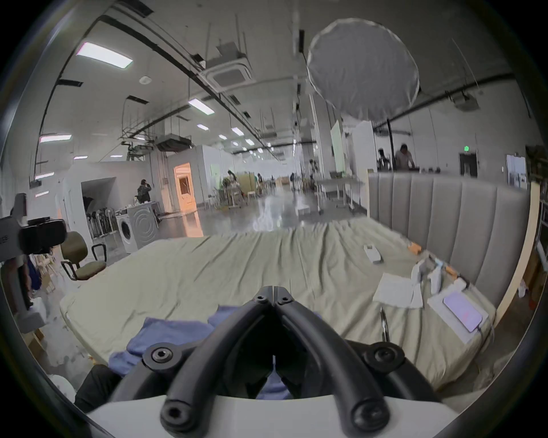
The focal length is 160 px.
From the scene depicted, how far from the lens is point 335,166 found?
549.4cm

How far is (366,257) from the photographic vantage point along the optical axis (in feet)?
2.064

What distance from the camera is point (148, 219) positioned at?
235.0 centimetres

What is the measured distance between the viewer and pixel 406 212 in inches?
26.52

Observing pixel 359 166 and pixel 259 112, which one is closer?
pixel 359 166

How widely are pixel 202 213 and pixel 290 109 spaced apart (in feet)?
21.815

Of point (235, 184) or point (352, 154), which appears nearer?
point (352, 154)

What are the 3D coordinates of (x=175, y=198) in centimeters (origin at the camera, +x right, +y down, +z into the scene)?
(-492.9, -101.1, 709.1)

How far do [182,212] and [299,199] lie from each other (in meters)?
5.158

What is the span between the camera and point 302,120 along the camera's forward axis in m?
6.827

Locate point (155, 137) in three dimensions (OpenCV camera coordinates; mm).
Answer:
(-5541, -3826, 5634)

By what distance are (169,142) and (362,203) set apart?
743.3 cm

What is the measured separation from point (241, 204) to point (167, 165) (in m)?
4.761

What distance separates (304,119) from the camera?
6.760m

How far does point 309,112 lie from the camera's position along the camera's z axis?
639.9cm

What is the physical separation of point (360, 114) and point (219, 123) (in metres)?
7.922

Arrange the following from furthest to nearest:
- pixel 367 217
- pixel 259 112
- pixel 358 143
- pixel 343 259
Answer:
pixel 259 112, pixel 358 143, pixel 367 217, pixel 343 259

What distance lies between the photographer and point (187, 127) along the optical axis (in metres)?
6.495

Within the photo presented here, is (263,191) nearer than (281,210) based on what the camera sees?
No

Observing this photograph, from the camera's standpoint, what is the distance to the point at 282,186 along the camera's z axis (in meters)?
7.701

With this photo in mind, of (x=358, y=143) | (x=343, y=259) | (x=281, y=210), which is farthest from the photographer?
(x=281, y=210)

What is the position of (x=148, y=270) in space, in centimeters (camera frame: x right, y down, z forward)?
(-72.7, 29.6, 72.6)

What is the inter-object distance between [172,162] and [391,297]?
8929 mm
